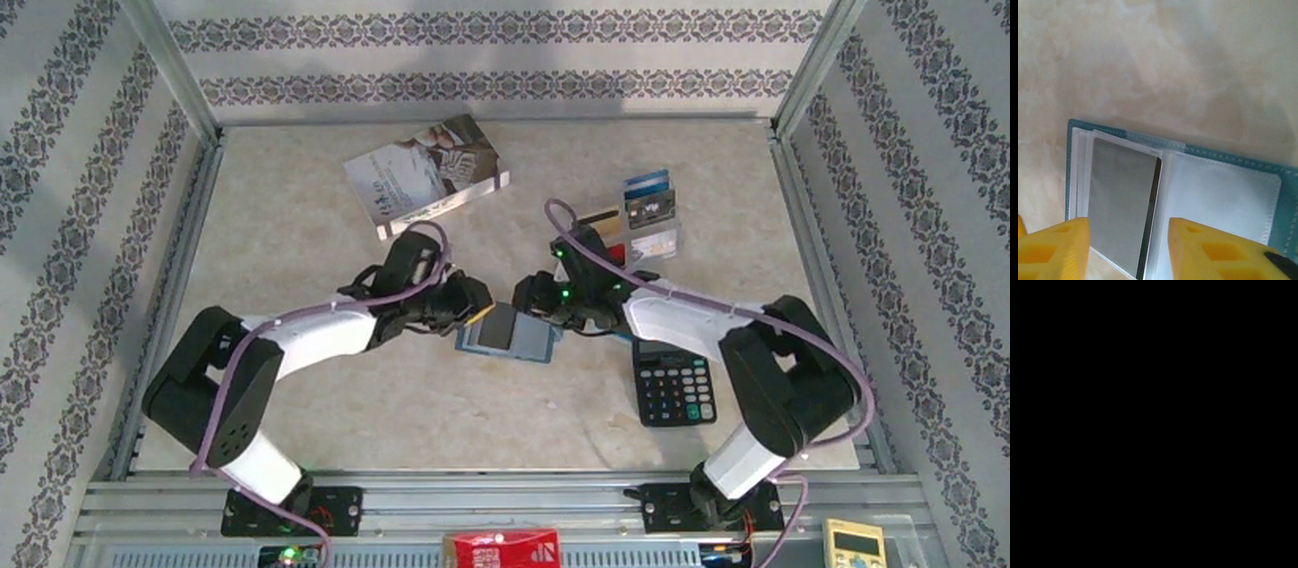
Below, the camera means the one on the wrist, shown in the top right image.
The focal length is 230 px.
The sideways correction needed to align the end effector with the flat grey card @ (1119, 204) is 0.6 cm left.
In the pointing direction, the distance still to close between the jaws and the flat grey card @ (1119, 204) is 5.5 cm.
